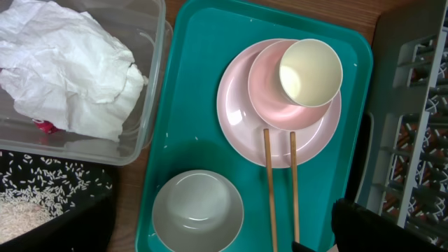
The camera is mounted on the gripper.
Input: Would the white cup at pixel x=310, y=67 remain out ahead of the end effector after it moves 100 millimetres forward? Return a boolean.
Output: true
Input: how much sideways and how much vertical for the gripper to target the white cup at pixel x=310, y=67
Report lengths in millimetres. Roughly is fine.
Output: right 110 millimetres / up 12 millimetres
Input: Is the teal tray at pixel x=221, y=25 positioned less than 100 millimetres from the arm's fingertips? Return a boolean.
Output: false
